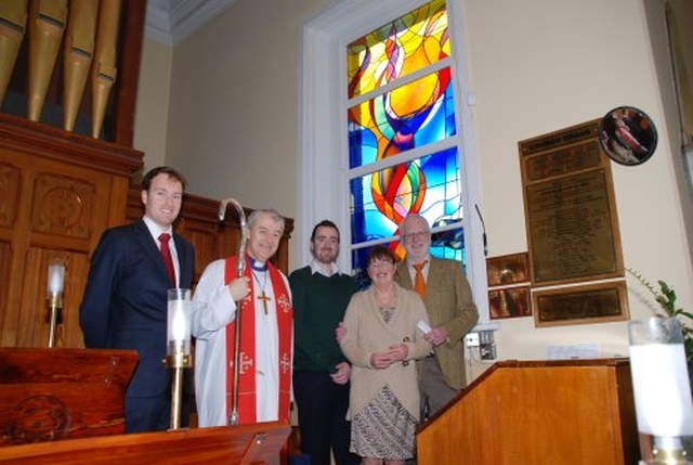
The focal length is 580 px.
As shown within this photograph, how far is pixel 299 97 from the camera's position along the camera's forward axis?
4750 mm

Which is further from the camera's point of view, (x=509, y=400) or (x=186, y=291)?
(x=509, y=400)

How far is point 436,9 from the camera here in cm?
423

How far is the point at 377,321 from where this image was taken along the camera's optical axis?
2.83 m

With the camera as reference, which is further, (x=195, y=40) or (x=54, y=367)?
(x=195, y=40)

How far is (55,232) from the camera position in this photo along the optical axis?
10.2 ft

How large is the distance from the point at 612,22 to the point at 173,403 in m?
2.90

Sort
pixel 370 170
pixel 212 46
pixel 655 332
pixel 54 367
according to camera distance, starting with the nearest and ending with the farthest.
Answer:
pixel 655 332 < pixel 54 367 < pixel 370 170 < pixel 212 46

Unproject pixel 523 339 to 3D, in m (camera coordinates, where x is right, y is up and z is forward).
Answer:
(0.94, -0.57, 3.09)

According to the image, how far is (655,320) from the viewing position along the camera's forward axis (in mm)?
1097

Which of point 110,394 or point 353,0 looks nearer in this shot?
point 110,394

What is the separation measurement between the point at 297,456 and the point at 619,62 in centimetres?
260

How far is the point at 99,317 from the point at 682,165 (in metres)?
2.72

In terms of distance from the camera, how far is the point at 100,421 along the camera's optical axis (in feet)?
4.55

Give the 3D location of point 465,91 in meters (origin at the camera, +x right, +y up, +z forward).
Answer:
(0.74, 0.88, 3.65)

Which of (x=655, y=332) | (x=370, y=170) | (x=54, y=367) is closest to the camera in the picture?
(x=655, y=332)

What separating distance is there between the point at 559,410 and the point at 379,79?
328 centimetres

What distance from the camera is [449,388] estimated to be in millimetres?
2904

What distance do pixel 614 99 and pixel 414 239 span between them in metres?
1.25

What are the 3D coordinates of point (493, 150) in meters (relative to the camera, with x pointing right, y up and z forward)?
(0.86, 0.48, 3.43)

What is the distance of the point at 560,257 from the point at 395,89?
203 cm

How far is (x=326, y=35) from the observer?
16.2 feet

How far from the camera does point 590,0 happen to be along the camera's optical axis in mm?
3188
